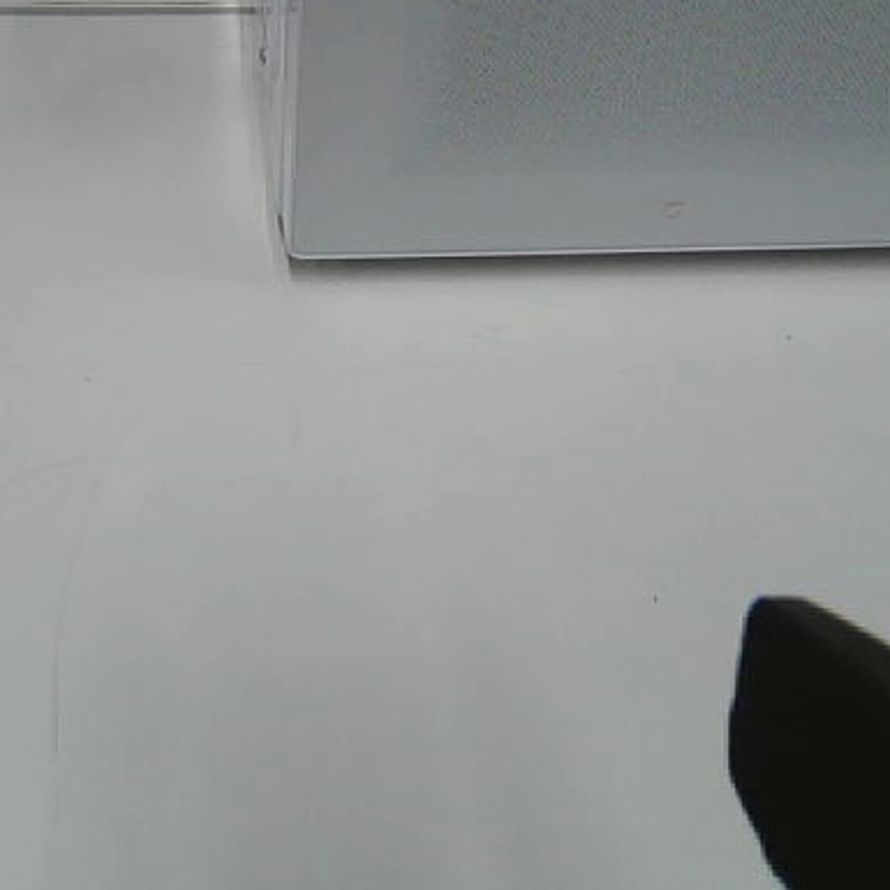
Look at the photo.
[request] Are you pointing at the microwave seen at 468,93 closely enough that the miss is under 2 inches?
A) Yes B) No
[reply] B
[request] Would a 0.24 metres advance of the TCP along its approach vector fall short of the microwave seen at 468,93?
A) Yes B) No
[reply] A
